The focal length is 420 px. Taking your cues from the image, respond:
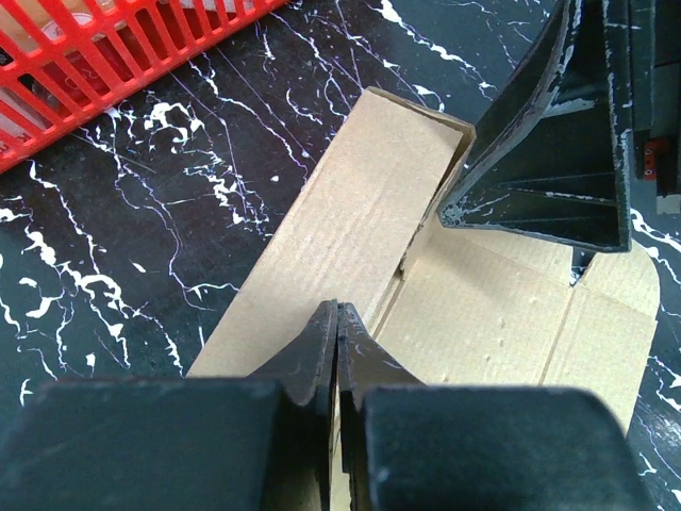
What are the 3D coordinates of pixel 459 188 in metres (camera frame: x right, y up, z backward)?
(0.051, 0.031, -0.181)

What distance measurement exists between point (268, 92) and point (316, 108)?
3.8 cm

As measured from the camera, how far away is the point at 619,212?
14.1 centimetres

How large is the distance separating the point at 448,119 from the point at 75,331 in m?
0.237

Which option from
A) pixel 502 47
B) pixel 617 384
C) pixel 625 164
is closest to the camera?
pixel 625 164

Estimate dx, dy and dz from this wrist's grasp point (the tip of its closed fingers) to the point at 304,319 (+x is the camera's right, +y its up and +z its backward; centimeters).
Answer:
(-1.2, -0.3, -0.1)

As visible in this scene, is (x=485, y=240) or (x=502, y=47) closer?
(x=485, y=240)

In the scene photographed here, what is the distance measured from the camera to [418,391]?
1.32 inches

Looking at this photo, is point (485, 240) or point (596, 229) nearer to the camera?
point (596, 229)

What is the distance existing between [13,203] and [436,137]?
277 mm

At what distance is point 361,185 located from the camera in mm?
168

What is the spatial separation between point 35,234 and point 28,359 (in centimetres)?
8.0

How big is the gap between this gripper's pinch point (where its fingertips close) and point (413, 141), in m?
0.080

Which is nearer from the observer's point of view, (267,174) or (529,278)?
(529,278)

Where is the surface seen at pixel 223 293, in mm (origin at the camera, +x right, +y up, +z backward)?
(-71, -20, -249)

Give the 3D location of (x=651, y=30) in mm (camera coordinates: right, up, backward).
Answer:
(76, 56, -101)

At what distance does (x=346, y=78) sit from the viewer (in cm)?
30.1

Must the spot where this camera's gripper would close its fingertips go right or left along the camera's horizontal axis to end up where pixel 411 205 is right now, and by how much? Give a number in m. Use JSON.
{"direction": "right", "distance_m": 0.029}

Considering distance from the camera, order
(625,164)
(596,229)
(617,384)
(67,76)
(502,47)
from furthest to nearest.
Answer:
(502,47) > (67,76) > (617,384) > (596,229) > (625,164)

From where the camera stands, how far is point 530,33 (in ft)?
1.023

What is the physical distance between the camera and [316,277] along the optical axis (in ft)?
0.510

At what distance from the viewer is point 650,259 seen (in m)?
0.248

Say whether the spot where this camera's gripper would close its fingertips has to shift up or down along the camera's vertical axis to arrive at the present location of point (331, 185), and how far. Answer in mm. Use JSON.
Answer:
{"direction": "up", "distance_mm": 49}

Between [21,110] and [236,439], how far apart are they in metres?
0.306

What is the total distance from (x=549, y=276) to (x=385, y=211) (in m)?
0.138

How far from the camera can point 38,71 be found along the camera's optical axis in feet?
0.764

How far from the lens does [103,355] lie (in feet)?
0.782
